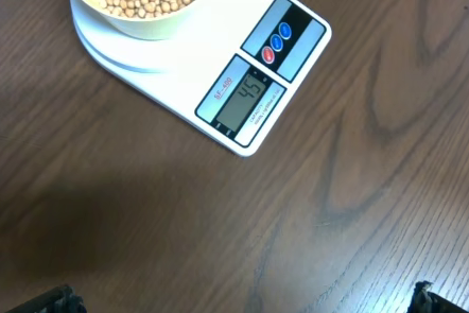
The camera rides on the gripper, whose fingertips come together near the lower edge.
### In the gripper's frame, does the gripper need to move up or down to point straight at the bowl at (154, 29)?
Up

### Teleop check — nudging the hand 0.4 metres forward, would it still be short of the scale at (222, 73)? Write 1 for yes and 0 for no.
0

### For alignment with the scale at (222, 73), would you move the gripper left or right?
Left

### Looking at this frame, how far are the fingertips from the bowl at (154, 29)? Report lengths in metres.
0.229 metres

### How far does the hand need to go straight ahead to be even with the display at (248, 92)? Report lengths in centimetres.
23.9 centimetres

